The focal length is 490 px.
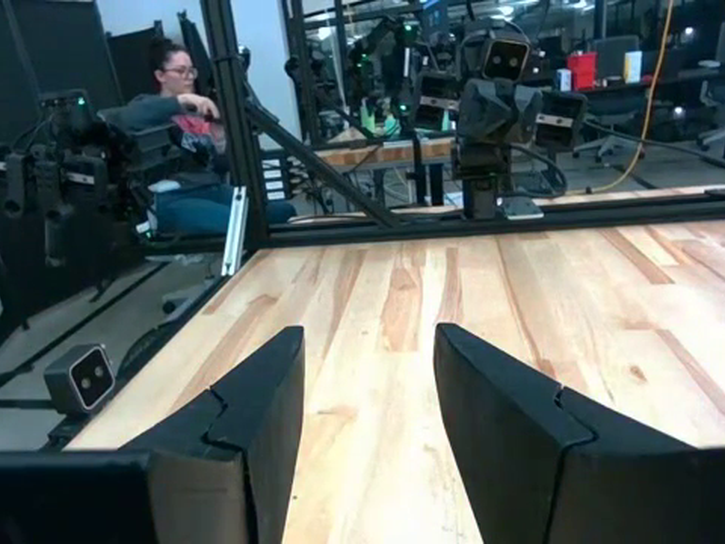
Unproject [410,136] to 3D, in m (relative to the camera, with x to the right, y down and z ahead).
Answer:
(0.168, -0.485, 1.778)

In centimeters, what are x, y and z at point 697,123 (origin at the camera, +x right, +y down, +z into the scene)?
(286.9, -127.8, 436.1)

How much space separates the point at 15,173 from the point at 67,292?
105.45 inches

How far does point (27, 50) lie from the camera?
278.7 centimetres

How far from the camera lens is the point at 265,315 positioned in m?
0.567

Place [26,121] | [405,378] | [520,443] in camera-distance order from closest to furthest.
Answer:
[520,443] → [405,378] → [26,121]

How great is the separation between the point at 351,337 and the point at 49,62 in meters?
3.406

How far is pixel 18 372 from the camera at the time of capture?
7.432ft

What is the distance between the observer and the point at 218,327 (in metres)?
0.554

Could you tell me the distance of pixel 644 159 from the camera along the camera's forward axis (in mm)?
4713

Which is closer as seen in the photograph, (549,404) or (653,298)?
(549,404)

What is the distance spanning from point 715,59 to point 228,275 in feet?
16.130

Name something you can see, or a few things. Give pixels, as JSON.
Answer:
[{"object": "person", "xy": [178, 105]}]

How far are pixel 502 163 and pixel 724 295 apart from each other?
0.307m

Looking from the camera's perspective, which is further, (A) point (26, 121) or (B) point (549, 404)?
(A) point (26, 121)

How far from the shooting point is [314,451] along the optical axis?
35.0 cm

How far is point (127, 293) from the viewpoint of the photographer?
305.9cm

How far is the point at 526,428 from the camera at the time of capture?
6.8cm
